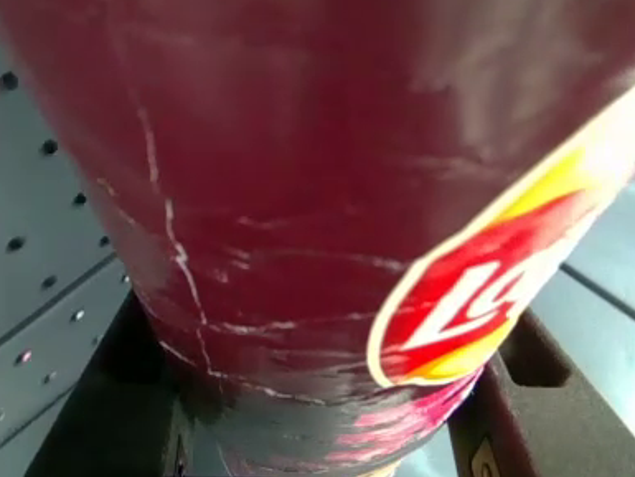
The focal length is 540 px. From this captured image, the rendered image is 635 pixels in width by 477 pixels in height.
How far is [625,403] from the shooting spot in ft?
0.791

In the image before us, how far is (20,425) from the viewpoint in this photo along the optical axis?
0.725ft

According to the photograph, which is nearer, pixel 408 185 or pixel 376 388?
pixel 408 185

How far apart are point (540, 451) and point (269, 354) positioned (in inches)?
1.55

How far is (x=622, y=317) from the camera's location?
264 mm

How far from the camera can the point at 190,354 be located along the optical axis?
6.5cm

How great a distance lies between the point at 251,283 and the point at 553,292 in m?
0.252

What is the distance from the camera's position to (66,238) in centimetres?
18.7

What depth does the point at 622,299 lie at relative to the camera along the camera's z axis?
0.884 feet

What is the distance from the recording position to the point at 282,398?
66 millimetres

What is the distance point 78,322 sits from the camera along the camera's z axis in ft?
0.707

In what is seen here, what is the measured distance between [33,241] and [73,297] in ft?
0.117

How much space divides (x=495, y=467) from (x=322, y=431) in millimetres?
26

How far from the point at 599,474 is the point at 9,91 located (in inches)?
6.15

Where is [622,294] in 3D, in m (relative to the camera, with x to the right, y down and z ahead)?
(0.143, 0.027, 0.271)

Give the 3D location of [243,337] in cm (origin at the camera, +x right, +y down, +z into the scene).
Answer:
(-0.8, 1.0, 5.6)

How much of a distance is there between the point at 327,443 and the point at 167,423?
0.90 inches

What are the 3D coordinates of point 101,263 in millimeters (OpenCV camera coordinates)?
(-84, 10, 207)

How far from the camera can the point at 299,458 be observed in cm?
8.3
